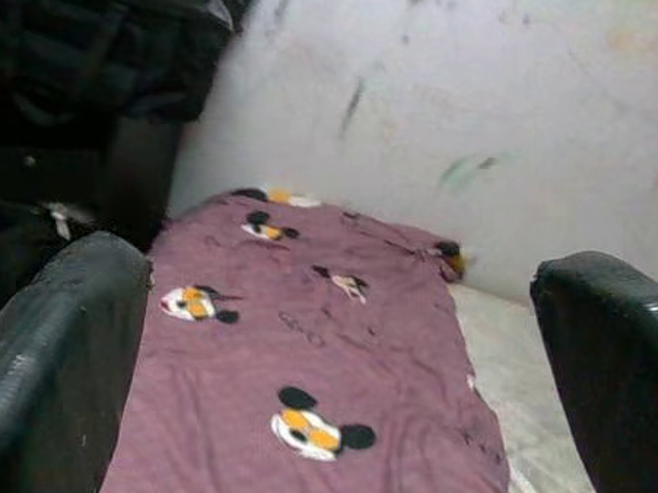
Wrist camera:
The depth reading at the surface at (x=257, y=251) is 47 inches.
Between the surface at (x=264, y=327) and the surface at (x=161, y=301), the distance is 7 inches.
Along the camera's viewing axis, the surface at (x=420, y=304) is 48 inches out.
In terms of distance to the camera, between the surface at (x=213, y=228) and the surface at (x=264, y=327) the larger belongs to the surface at (x=213, y=228).
